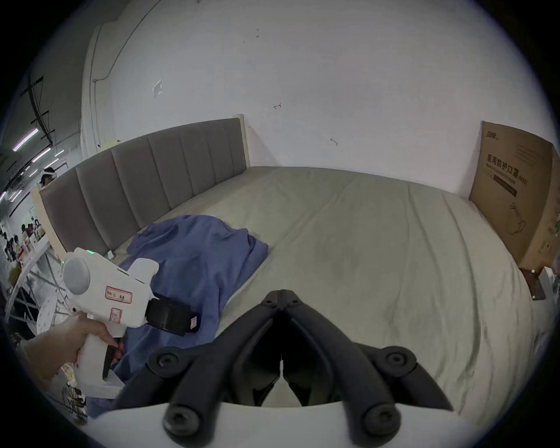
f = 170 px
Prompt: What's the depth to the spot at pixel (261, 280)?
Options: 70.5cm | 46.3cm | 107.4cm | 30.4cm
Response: 30.4cm

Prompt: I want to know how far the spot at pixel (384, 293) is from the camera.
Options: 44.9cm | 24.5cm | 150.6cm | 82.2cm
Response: 24.5cm

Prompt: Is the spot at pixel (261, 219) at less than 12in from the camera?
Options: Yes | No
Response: No

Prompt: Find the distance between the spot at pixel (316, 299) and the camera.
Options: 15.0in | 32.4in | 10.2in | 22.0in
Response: 10.2in

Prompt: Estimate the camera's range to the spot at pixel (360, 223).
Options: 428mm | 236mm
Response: 428mm

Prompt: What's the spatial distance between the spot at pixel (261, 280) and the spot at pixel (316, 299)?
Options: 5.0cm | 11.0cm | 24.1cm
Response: 11.0cm

